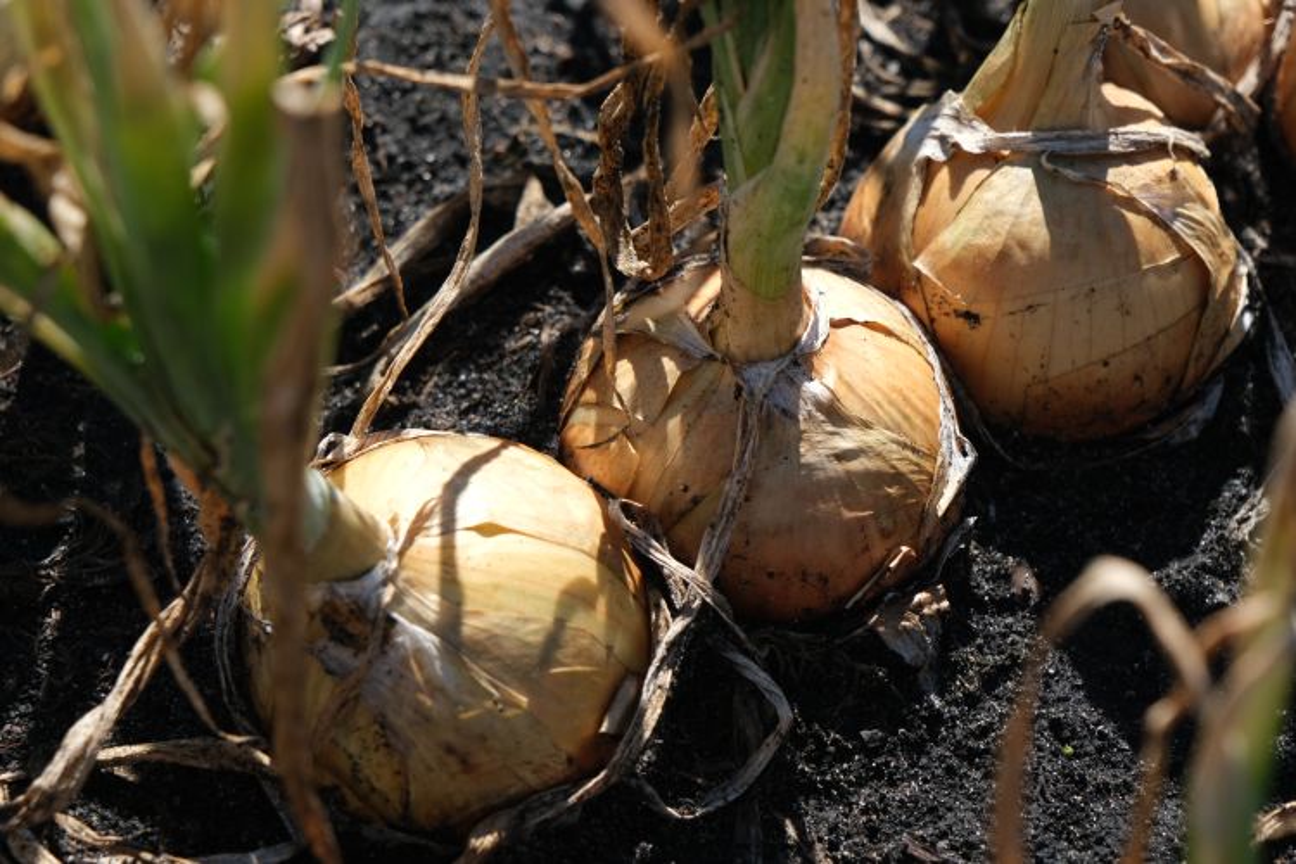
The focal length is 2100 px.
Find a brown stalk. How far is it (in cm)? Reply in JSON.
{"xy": [462, 256], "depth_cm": 50.8}
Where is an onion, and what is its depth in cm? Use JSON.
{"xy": [465, 636], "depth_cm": 43.2}
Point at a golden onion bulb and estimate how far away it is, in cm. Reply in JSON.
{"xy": [809, 444], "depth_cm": 46.6}
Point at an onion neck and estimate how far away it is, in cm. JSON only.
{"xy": [337, 533], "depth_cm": 42.2}
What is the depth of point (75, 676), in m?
0.496
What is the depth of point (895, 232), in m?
0.519
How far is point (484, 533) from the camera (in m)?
0.443
